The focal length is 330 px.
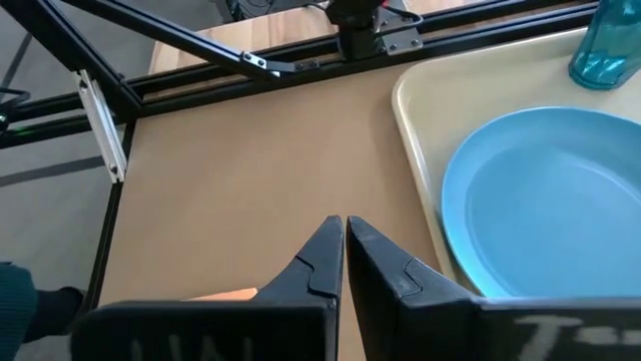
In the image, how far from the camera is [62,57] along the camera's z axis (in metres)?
0.399

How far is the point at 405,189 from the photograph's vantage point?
38.0 cm

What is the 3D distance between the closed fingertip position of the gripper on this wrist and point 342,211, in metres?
0.273

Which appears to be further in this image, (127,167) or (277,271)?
(127,167)

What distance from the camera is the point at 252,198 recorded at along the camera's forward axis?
40.9cm

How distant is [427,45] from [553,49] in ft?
0.538

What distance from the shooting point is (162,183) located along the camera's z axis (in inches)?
17.48

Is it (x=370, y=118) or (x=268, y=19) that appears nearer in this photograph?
(x=370, y=118)

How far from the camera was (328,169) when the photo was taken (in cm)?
41.0

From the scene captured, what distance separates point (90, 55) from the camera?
40.9cm

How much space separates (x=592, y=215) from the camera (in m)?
0.324

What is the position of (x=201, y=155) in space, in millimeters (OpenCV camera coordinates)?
(-162, -36, 456)

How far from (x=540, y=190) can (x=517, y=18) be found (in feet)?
0.928

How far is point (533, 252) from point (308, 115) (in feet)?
1.016

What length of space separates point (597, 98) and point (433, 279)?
1.552 feet

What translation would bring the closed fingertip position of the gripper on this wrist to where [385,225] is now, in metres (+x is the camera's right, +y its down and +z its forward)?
(0.064, 0.030, 0.255)

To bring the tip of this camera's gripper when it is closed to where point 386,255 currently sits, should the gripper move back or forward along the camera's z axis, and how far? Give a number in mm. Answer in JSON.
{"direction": "back", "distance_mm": 32}

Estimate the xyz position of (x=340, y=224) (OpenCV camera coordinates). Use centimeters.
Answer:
(0.7, 1.3, 10.0)

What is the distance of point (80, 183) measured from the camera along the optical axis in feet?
1.554

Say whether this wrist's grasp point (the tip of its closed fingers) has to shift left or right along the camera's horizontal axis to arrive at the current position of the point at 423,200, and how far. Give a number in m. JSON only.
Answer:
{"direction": "right", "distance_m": 0.103}

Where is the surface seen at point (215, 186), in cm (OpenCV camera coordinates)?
(-13.4, 0.6, 42.8)

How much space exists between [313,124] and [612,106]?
0.363 m

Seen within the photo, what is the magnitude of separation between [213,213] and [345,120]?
8.23 inches

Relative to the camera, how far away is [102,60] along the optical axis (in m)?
0.426
